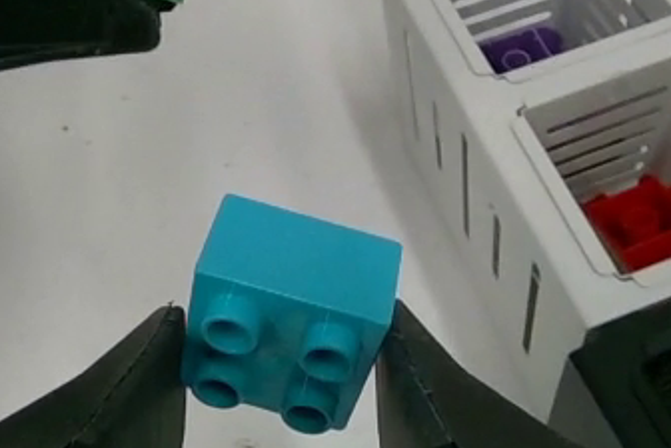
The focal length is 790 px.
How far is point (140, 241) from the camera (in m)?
0.443
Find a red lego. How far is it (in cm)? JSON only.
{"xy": [646, 221], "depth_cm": 30.4}
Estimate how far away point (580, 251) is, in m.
0.254
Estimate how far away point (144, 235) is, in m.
0.445
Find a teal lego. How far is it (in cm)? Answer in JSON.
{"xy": [288, 315], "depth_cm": 12.3}
